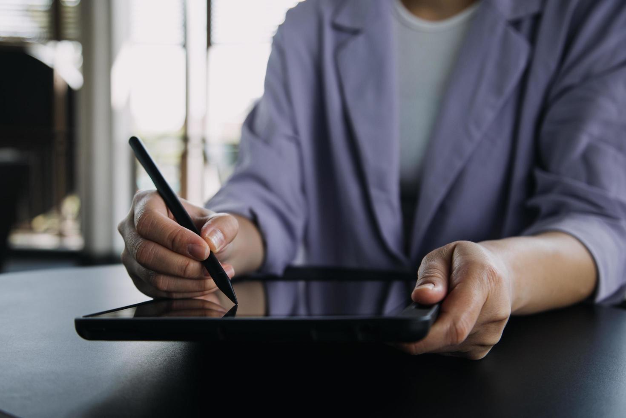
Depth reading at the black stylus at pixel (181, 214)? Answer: around 64.3 cm
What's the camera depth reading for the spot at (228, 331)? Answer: around 45.9 cm
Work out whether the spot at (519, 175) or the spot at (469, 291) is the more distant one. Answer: the spot at (519, 175)
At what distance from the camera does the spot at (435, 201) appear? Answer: around 92.9 cm
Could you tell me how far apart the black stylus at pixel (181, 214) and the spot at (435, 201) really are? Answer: around 38.0 cm
